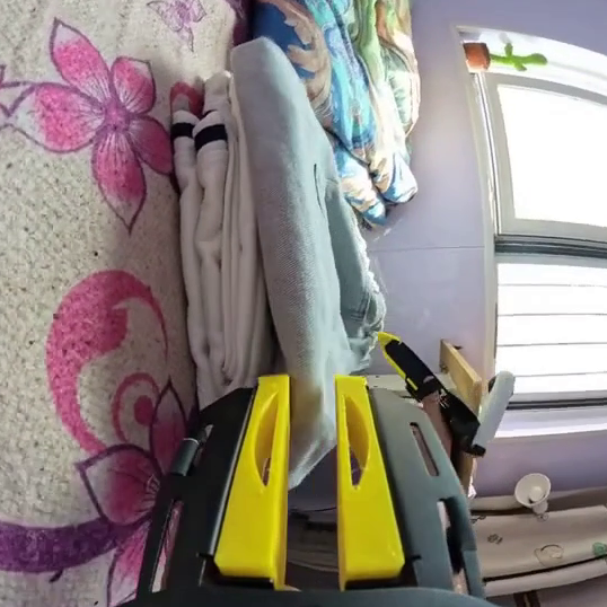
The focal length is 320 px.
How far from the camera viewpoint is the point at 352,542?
0.056 m

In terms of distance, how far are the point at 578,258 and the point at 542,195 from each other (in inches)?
10.71

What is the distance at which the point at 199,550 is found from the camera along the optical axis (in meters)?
0.053

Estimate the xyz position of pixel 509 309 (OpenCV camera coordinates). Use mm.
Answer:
(799, -10, 1089)

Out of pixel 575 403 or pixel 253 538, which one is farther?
pixel 575 403

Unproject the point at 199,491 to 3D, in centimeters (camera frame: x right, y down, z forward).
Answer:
(-2.8, 4.6, 6.9)

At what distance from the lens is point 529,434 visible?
0.897 m

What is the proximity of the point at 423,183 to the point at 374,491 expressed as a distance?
1036 millimetres

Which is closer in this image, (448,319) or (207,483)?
(207,483)

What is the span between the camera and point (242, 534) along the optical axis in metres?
0.059

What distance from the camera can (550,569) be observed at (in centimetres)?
66.5

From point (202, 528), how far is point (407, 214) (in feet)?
3.354

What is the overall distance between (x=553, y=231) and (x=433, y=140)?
53.1cm

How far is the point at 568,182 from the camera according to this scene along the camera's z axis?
0.878 meters

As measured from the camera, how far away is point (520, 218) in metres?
0.955

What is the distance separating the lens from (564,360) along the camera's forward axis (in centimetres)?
100.9

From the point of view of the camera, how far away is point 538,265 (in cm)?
100.4

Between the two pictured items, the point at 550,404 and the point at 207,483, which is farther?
the point at 550,404

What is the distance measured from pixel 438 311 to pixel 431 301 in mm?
40

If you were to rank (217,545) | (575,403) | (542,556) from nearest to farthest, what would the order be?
1. (217,545)
2. (542,556)
3. (575,403)

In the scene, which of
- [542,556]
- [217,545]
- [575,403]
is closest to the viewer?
[217,545]

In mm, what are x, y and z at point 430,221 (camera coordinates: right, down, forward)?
(388, -268, 943)

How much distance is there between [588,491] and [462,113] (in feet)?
4.775
